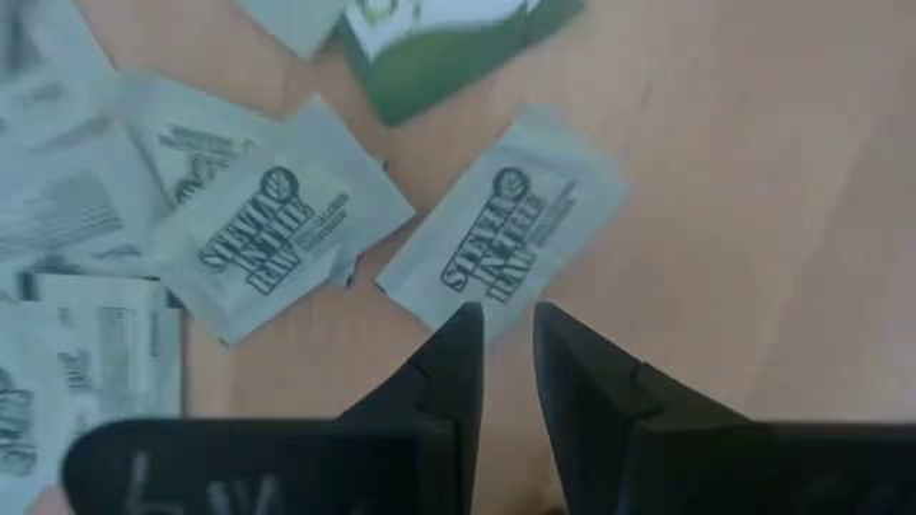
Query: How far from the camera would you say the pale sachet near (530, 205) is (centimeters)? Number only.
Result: 11.8
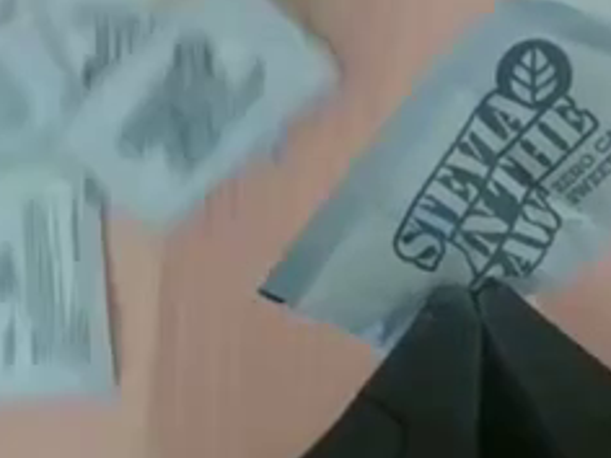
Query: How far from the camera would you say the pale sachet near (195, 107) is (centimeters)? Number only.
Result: 19.3
